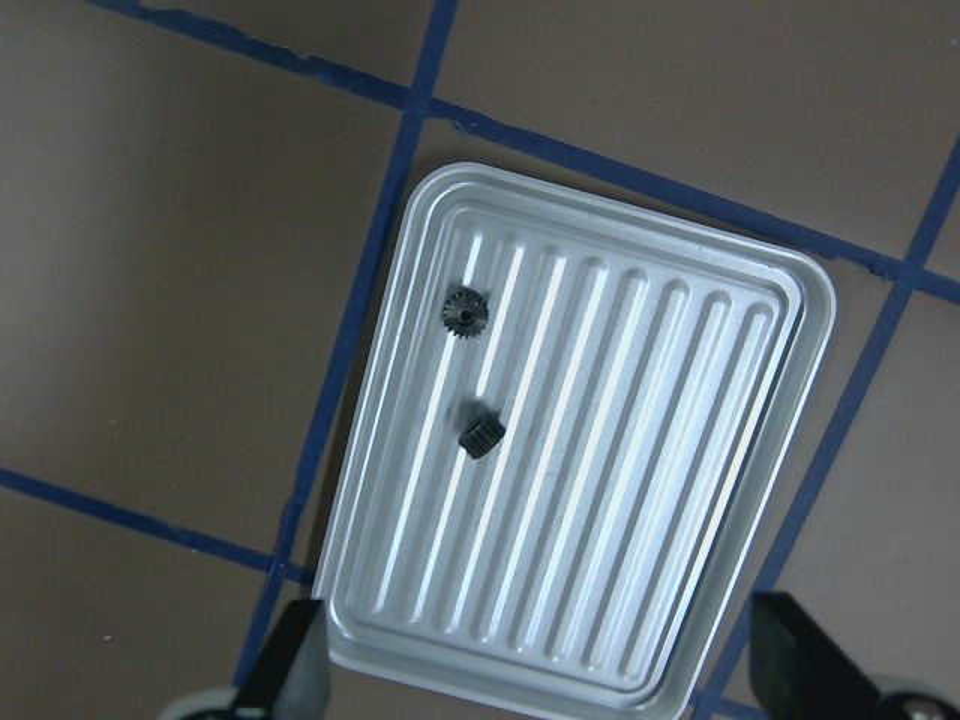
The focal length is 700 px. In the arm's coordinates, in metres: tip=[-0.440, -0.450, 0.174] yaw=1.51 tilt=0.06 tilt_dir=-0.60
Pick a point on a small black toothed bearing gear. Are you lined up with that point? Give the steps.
Small black toothed bearing gear: pixel (485, 434)
Where the gripper would land: (519, 419)
Offset right in the image ~ -0.016 m
Offset up in the image ~ -0.004 m
Image right, in the arm's axes = (cos(yaw), sin(yaw)) = (cos(1.51), sin(1.51)) = (0.061, 0.998)
Image up, in the arm's axes = (-sin(yaw), cos(yaw)) = (-0.998, 0.061)
Move = offset right * image right + offset up * image up = -0.016 * (0.061, 0.998) + (-0.004) * (-0.998, 0.061) = (0.003, -0.016) m
Goal = tip + move = (-0.440, -0.450) + (0.003, -0.016) = (-0.437, -0.466) m
Distance to move = sqrt(0.003**2 + (-0.016)**2) = 0.016 m
Lined up (within 0.02 m)? 0.016 < 0.02, so yes
